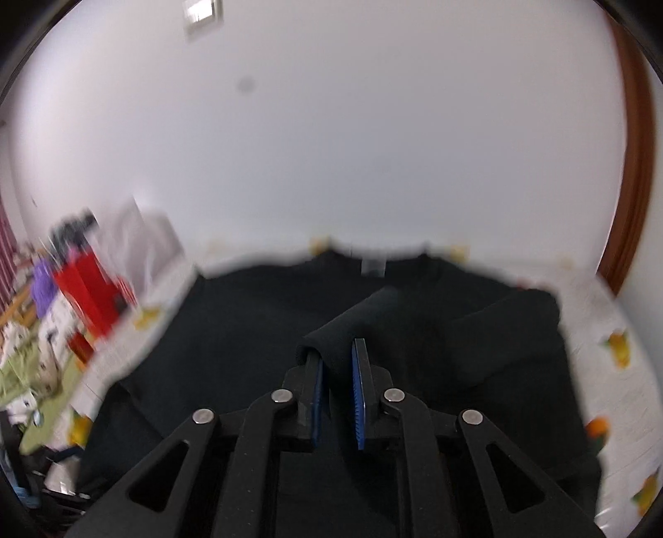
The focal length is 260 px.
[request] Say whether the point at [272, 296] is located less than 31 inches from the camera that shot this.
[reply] yes
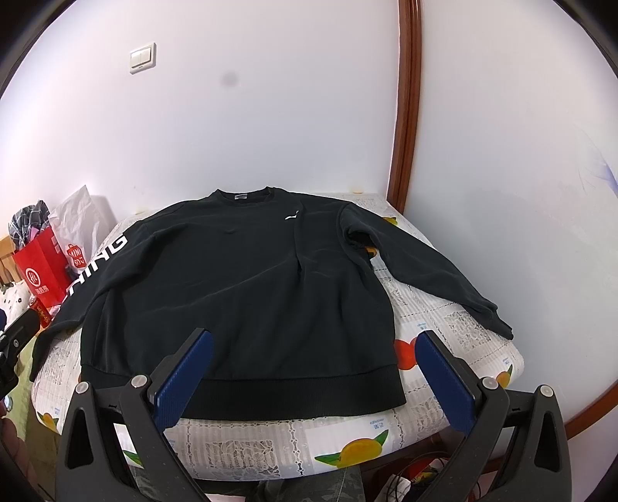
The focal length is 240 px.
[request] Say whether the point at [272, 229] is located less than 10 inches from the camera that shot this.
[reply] no
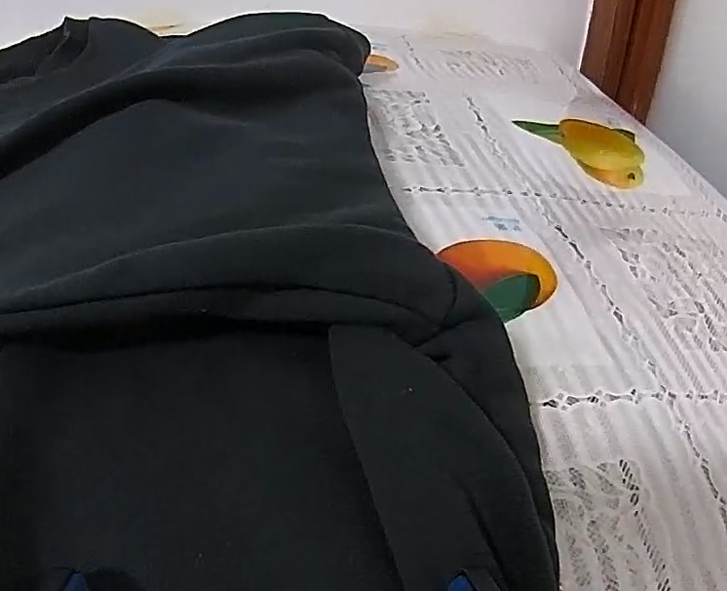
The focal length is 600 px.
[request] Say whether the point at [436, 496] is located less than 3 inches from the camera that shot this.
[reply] no
